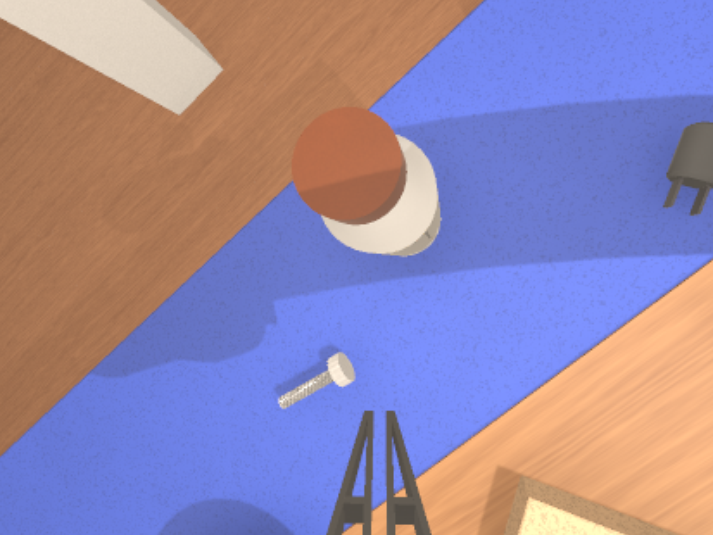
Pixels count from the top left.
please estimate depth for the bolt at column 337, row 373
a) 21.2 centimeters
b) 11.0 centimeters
a
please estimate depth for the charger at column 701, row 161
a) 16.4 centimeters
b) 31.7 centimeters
a
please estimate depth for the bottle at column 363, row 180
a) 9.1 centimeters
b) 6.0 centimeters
a
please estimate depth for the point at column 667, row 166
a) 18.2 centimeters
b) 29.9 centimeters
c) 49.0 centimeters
a
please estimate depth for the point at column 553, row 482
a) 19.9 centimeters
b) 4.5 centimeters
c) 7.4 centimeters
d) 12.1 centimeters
a
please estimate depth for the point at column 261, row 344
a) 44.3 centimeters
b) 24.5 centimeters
b
